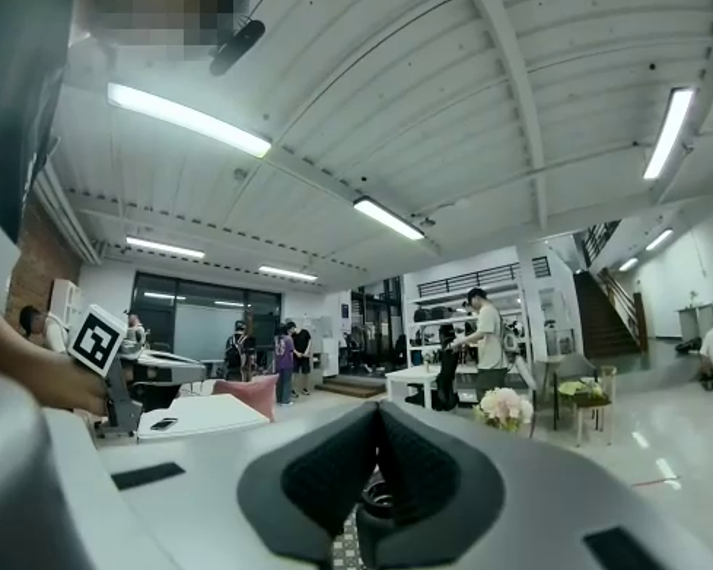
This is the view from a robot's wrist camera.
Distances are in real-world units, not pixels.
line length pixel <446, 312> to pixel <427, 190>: 6.7 feet
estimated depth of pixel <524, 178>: 5.8 feet
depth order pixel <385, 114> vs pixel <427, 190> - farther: pixel <427, 190>
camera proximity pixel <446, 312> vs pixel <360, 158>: pixel <360, 158>
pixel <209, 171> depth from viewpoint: 6.6 feet
